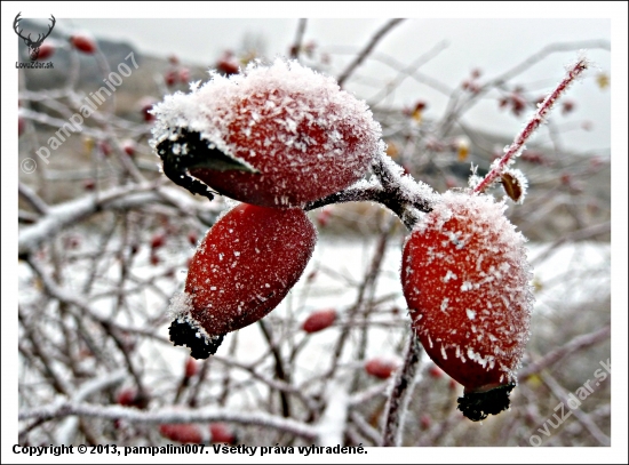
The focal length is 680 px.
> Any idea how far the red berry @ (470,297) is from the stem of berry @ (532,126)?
About 1.7 cm.
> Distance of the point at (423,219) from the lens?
About 6.2 cm.
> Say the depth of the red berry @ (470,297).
About 5.9 cm.
